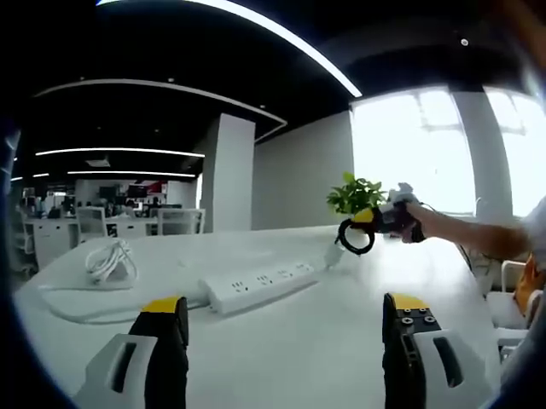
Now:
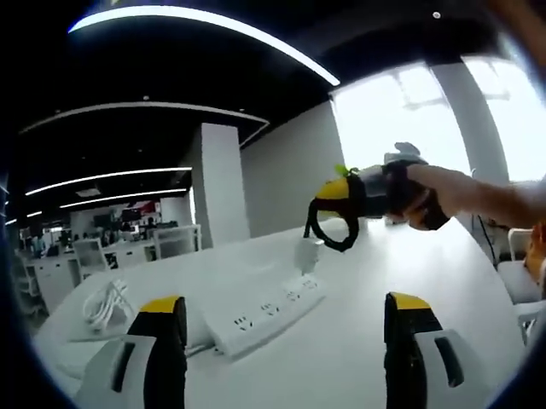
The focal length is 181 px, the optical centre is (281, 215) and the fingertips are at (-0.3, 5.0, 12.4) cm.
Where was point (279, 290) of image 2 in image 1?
[273, 268]
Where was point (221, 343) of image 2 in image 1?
[216, 303]
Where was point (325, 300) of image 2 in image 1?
[318, 283]
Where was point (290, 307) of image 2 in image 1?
[283, 281]
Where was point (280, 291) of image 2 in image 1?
[274, 268]
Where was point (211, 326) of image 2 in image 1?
[209, 286]
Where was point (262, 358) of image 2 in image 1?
[255, 319]
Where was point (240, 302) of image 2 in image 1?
[236, 271]
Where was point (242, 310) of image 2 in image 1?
[239, 277]
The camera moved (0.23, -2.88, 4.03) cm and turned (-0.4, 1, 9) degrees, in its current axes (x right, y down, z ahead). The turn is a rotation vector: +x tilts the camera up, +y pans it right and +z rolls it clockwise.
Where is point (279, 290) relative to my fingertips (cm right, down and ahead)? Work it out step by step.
Match in image 1: (273, 268)
Lens distortion: too large to triangulate
Estimated depth ≈ 26.6 cm
Right of the camera ≈ -0.3 cm
Down from the camera ≈ 11.9 cm
Offset = (right, down, depth) - fingertips = (-0.3, 11.9, 26.6) - (-0.3, 5.0, 12.4) = (0.0, 6.9, 14.2) cm
If I closed now, would that point be between the fingertips? no
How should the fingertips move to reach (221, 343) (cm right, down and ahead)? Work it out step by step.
Match in image 1: (216, 303)
Lens distortion: too large to triangulate
Estimated depth ≈ 16.0 cm
Right of the camera ≈ -6.9 cm
Down from the camera ≈ 14.8 cm
Offset = (right, down, depth) - fingertips = (-6.9, 14.8, 16.0) - (-0.3, 5.0, 12.4) = (-6.6, 9.8, 3.6) cm
If I closed now, would that point be between the fingertips? no
